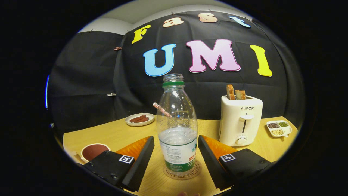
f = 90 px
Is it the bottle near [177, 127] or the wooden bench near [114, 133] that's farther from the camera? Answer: The wooden bench is further away.
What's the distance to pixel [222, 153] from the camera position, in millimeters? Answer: Maybe 79 millimeters.
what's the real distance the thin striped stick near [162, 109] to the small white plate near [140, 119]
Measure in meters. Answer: 0.443 meters
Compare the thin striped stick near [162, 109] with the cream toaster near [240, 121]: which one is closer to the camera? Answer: Going with the thin striped stick.
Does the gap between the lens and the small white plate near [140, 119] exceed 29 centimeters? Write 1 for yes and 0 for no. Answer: 1
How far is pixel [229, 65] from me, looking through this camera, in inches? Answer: I'd estimate 17.9 inches.
